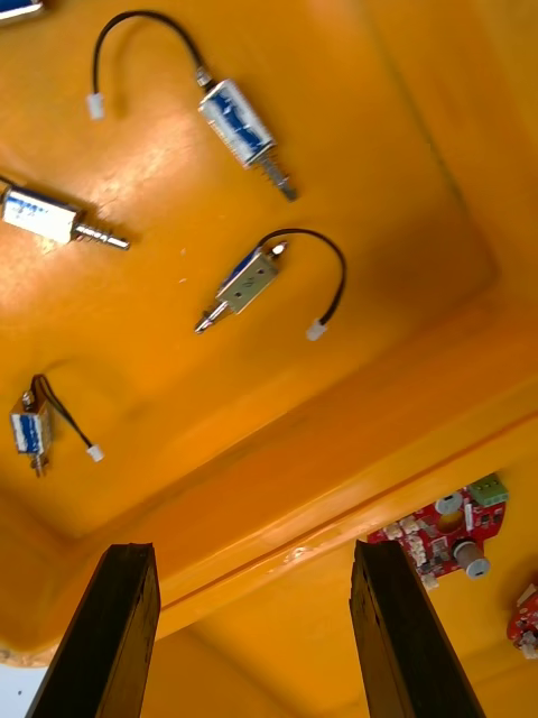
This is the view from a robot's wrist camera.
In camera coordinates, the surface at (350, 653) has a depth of 33.9 centimetres.
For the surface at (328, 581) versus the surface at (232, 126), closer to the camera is the surface at (232, 126).
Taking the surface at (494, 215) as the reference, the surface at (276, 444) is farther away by 5.0 centimetres.
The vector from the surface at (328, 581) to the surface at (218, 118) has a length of 29.1 centimetres.
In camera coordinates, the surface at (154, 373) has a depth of 23.5 centimetres.
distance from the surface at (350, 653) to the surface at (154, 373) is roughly 27.7 centimetres
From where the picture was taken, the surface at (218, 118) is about 17.0 centimetres away.
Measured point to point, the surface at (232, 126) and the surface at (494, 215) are 11.6 centimetres apart.
